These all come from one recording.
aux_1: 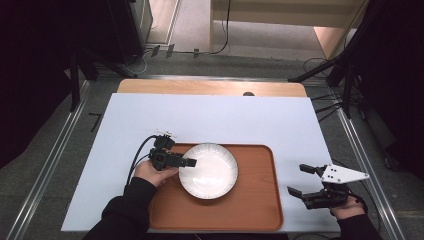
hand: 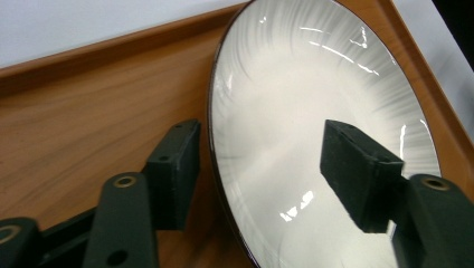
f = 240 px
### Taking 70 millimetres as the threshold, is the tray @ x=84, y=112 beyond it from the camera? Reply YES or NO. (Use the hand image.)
YES

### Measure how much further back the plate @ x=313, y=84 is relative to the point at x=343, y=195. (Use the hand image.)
approx. 76 millimetres

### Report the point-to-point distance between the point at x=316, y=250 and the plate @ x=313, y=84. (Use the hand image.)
approx. 102 millimetres

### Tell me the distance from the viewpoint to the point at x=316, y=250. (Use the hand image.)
approx. 129 millimetres

